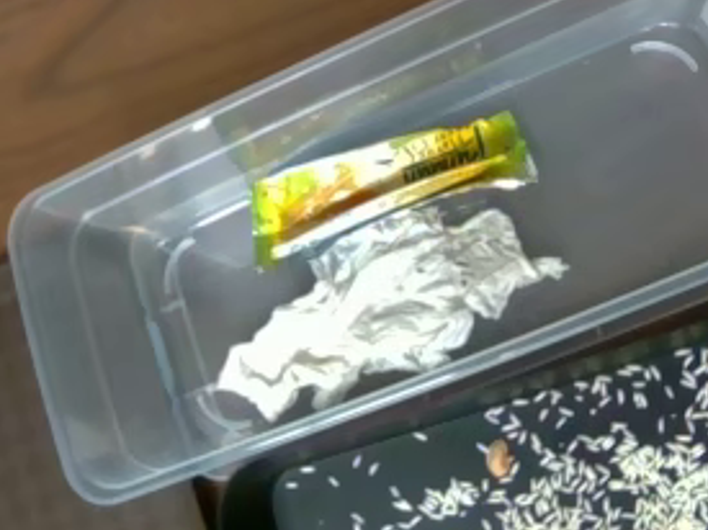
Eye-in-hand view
Q: Which has the larger depth value, the spot at pixel 148,86 or the spot at pixel 359,528? Reply in plain English.
A: Of the pair the spot at pixel 148,86 and the spot at pixel 359,528, the one farther out is the spot at pixel 148,86.
Q: What's the additional depth of the spot at pixel 37,142 compared with the spot at pixel 413,454? Reply in plain English.
A: The spot at pixel 37,142 sits deeper in the scene than the spot at pixel 413,454, by 7.9 centimetres.
Q: Is it the spot at pixel 9,286 or the spot at pixel 171,199 that's farther from the camera? Reply in plain English.
A: In terms of distance to the camera, between the spot at pixel 9,286 and the spot at pixel 171,199 the larger belongs to the spot at pixel 9,286.
Q: What's the depth to the spot at pixel 338,158? Reply in plain English.
A: The estimated depth of the spot at pixel 338,158 from the camera is 39.3 centimetres.
Q: How long would a straight line from the spot at pixel 9,286 to the spot at pixel 37,142 be? Reply in plain English.
A: Measured point to point, the spot at pixel 9,286 and the spot at pixel 37,142 are 8.4 centimetres apart.
Q: How far would I have to move to get from the spot at pixel 171,199 to the spot at pixel 148,86 in a straight line? Reply in plain English.
A: A string stretched from the spot at pixel 171,199 to the spot at pixel 148,86 would measure 9.2 centimetres.
Q: Next, the distance between the spot at pixel 338,158 and the spot at pixel 359,528. Reply in plain English.
A: The estimated distance from the spot at pixel 359,528 to the spot at pixel 338,158 is 17.4 centimetres.
